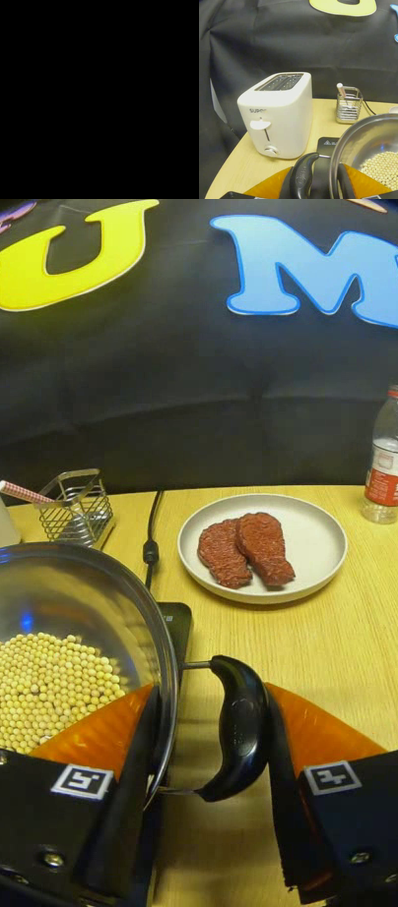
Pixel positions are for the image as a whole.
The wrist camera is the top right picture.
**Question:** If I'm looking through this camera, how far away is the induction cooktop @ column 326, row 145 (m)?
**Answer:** 0.254 m.

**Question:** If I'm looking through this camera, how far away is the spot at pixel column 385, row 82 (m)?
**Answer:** 0.483 m.

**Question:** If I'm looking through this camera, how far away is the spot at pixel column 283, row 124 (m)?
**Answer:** 0.222 m.

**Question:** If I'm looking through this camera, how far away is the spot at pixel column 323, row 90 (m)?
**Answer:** 0.561 m.

